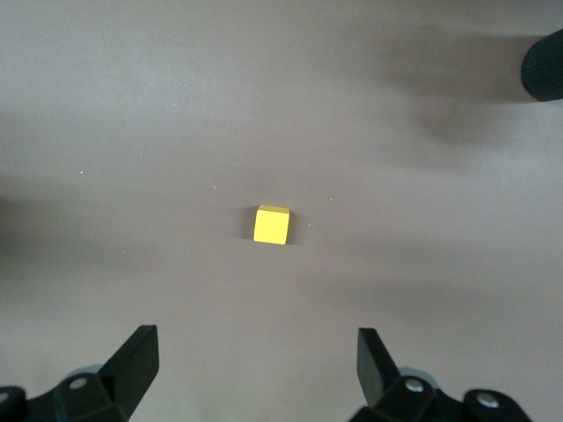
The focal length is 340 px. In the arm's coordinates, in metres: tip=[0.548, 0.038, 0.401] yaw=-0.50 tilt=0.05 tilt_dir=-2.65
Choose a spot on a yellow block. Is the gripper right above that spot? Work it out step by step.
Yellow block: at (273, 219)
Spot straight below the gripper: (280, 215)
Offset right in the image ~ -0.011 m
Offset up in the image ~ -0.005 m
Image right, in the arm's axes = (cos(yaw), sin(yaw)) = (cos(-0.50), sin(-0.50)) = (0.878, -0.479)
Image up, in the arm's axes = (-sin(yaw), cos(yaw)) = (0.479, 0.878)
Move = offset right * image right + offset up * image up = -0.011 * (0.878, -0.479) + (-0.005) * (0.479, 0.878) = (-0.012, 0.001) m
Goal = tip + move = (0.548, 0.038) + (-0.012, 0.001) = (0.536, 0.039) m
Length of the move = sqrt((-0.012)**2 + 0.001**2) = 0.012 m
Lined up (within 0.02 m)? 0.012 < 0.02, so yes
